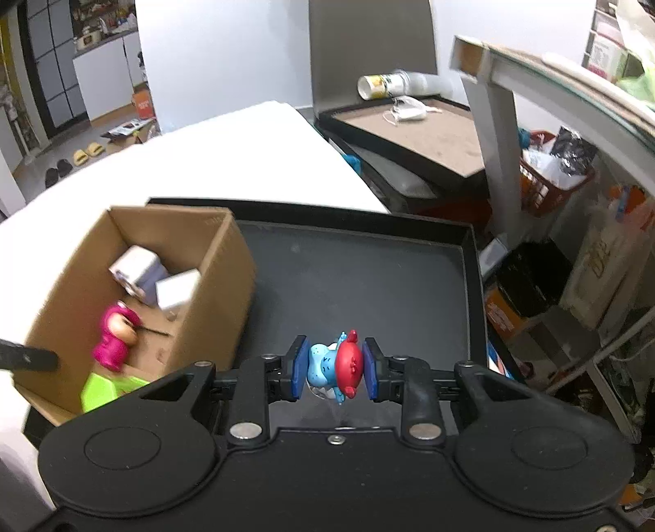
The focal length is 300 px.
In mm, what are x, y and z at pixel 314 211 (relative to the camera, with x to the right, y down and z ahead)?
(-24, -65, 329)

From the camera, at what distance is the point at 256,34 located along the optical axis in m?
1.119

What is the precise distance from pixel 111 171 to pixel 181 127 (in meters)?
1.064

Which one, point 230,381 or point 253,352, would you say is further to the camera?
point 253,352

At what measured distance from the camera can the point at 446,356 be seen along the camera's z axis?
0.832ft

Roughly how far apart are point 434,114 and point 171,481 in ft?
2.710

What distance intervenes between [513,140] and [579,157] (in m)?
0.282

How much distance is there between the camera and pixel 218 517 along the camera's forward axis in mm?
33

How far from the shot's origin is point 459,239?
32.1 cm

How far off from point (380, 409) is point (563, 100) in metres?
0.283

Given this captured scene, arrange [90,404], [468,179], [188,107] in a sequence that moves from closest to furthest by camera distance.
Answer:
[90,404] → [468,179] → [188,107]

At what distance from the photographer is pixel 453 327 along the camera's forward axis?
0.888 ft

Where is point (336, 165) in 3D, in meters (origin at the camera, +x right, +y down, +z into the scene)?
(0.000, -0.158, 0.442)

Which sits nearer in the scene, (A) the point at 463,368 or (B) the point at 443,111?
(A) the point at 463,368

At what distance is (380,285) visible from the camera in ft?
0.982

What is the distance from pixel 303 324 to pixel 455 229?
0.189 m

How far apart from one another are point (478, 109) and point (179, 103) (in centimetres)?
149.7

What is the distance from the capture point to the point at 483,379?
0.261 feet

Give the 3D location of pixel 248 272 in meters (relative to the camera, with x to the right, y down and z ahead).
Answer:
(-0.074, 0.002, 0.252)

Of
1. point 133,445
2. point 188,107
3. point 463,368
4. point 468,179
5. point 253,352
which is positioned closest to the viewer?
point 133,445

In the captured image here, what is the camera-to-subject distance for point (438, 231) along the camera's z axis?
0.320m

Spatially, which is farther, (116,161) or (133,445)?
(116,161)

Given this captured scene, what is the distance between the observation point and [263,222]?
1.147 ft
